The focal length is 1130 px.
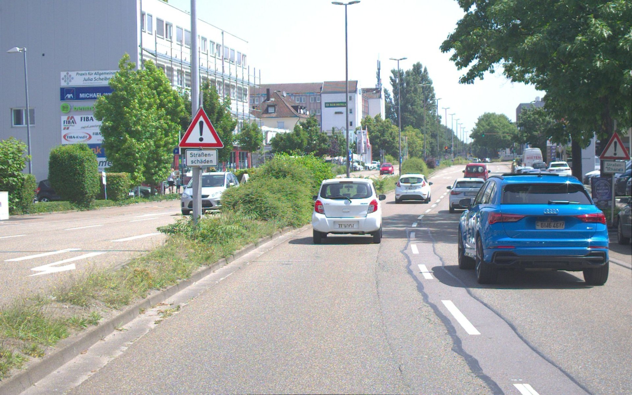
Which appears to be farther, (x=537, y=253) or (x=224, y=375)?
(x=537, y=253)

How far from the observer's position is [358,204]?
83.6 feet

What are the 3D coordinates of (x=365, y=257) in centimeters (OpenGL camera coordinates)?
(101, -123, -2192)

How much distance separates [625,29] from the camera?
2636cm

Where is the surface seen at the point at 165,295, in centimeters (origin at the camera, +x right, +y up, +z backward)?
(-180, -123, -1368)

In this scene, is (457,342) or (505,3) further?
(505,3)

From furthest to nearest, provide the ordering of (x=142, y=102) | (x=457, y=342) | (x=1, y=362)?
(x=142, y=102)
(x=457, y=342)
(x=1, y=362)

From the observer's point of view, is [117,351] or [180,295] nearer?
[117,351]

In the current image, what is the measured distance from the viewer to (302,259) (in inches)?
850

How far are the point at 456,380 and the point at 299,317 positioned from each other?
407 cm

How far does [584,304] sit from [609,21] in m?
13.4

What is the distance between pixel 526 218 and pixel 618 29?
1248cm

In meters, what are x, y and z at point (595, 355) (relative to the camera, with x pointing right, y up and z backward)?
(2.46, -1.40, -9.85)

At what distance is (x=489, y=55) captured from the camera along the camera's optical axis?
4029cm

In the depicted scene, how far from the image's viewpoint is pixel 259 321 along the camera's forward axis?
12.2m

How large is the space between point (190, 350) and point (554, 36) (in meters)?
20.1

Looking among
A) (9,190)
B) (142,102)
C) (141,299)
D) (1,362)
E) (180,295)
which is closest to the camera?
(1,362)

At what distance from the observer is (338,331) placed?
11.3 meters

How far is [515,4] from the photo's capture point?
3028cm

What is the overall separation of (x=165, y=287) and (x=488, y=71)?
30839mm

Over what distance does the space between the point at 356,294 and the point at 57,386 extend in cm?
720

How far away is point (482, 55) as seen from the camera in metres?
40.5

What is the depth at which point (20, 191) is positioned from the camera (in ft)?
144
